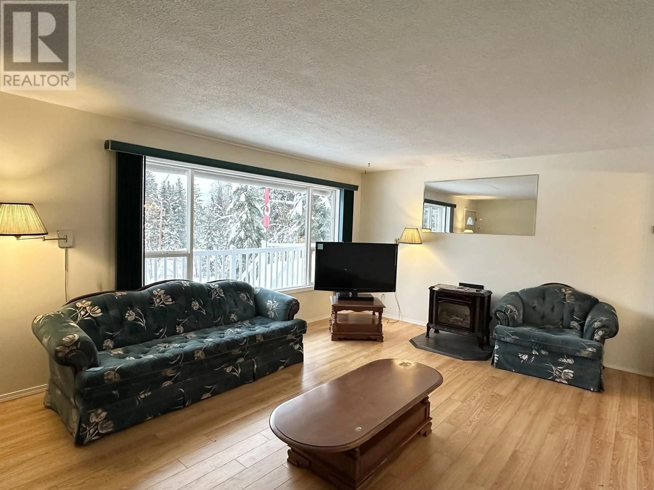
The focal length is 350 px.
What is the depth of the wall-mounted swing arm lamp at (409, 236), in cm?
508.6
